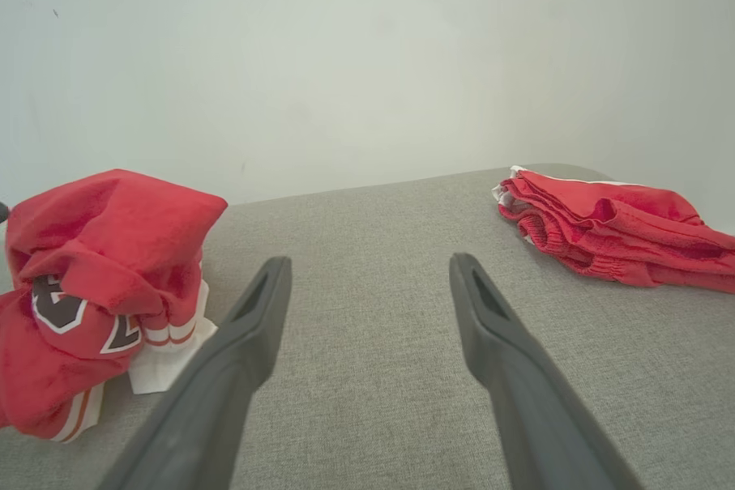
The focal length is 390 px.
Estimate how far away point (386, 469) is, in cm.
19.0
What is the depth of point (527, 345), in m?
0.079
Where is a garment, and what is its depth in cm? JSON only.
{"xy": [100, 275], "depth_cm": 18.5}
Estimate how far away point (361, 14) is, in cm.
54.8
